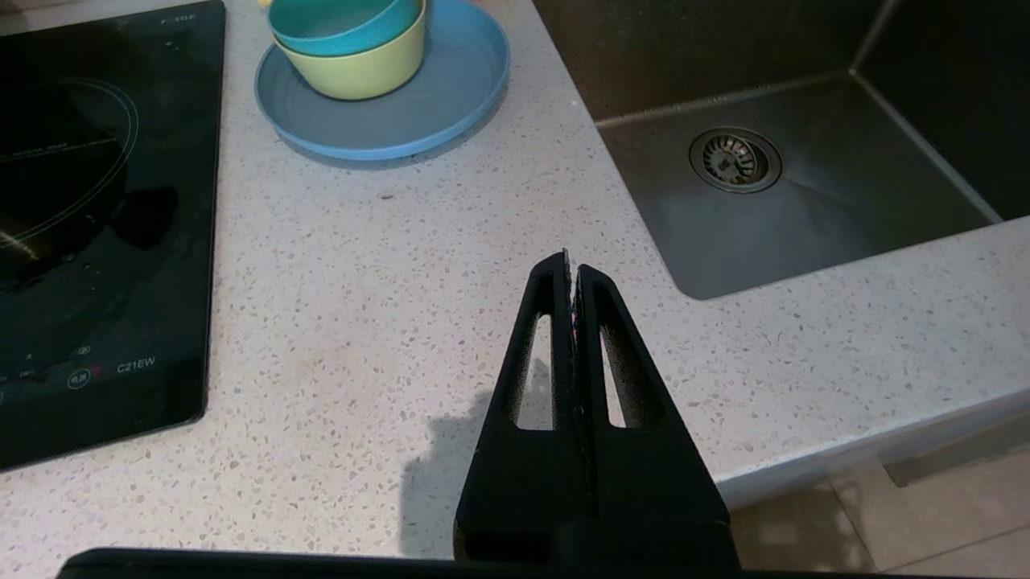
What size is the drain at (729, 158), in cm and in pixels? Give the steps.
Actual span ≈ 11.7 cm
Edges: (690, 151), (780, 169)
Span in pixels = √((780 - 690)² + (169 - 151)²) = 92 px
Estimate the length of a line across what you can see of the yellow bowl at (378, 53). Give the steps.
Actual span ≈ 9.8 cm
Edges: (300, 74), (424, 41)
Span in pixels = √((424 - 300)² + (74 - 41)²) = 128 px
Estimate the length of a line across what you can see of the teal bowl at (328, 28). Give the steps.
Actual span ≈ 9.8 cm
Edges: (271, 28), (408, 28)
Span in pixels = 408 - 271 = 137 px
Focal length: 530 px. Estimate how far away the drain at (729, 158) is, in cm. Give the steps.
Depth = focal length × actual span / span in pixels = 530 × 11.7 / 92 = 67.4 cm
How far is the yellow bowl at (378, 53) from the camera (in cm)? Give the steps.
Depth = focal length × actual span / span in pixels = 530 × 9.8 / 128 = 40.6 cm
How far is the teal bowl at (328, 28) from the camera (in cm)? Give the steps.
Depth = focal length × actual span / span in pixels = 530 × 9.8 / 137 = 37.9 cm
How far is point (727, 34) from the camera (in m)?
0.660
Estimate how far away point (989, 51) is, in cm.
59.4
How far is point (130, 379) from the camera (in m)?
0.306
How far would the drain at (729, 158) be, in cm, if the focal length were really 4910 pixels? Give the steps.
Depth = focal length × actual span / span in pixels = 4910 × 11.7 / 92 = 624.4 cm
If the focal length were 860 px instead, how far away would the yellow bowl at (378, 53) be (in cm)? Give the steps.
Depth = focal length × actual span / span in pixels = 860 × 9.8 / 128 = 65.8 cm
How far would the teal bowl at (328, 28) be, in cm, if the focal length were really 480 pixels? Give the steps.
Depth = focal length × actual span / span in pixels = 480 × 9.8 / 137 = 34.3 cm
